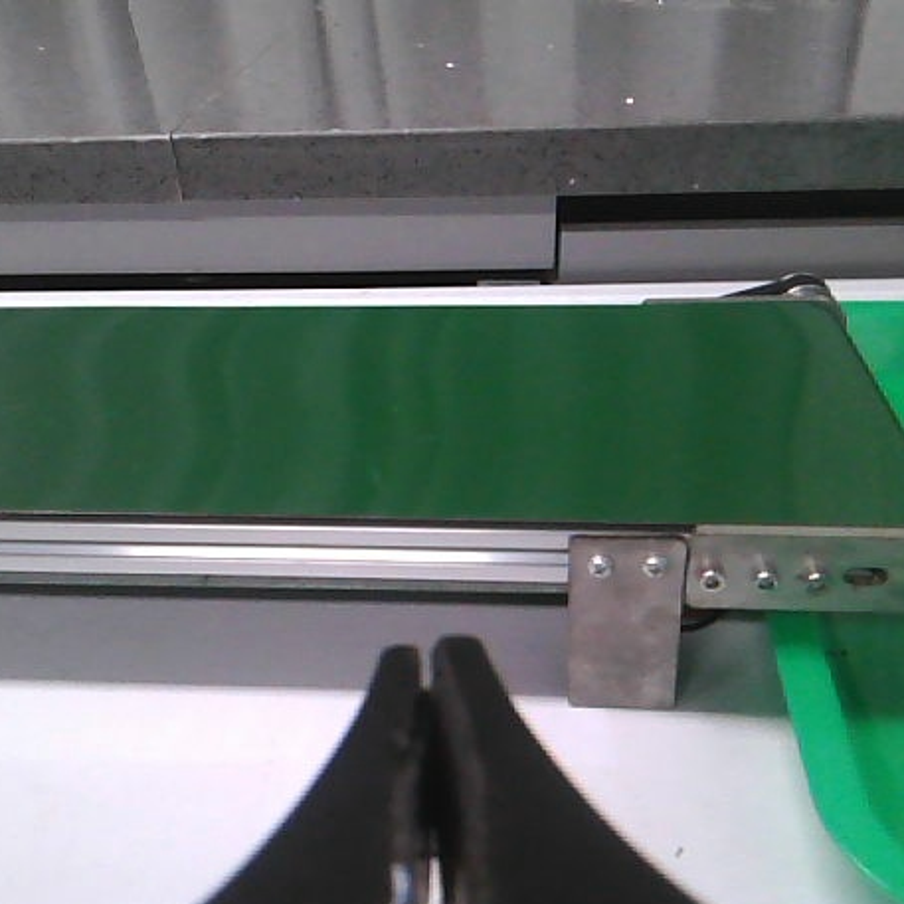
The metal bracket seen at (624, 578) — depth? about 28.6cm
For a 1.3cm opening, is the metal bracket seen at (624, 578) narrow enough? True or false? false
